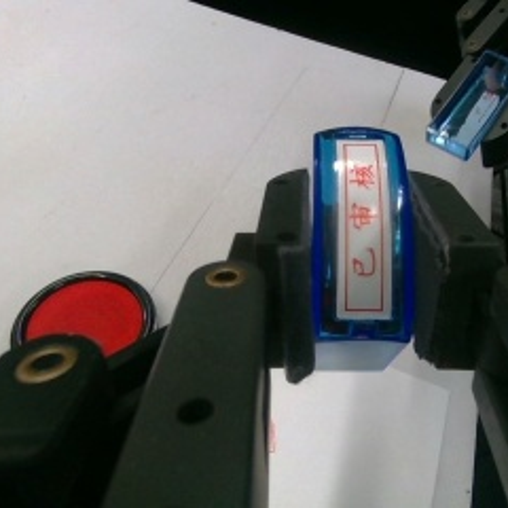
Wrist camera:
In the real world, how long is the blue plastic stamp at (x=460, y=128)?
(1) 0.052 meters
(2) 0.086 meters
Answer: 1
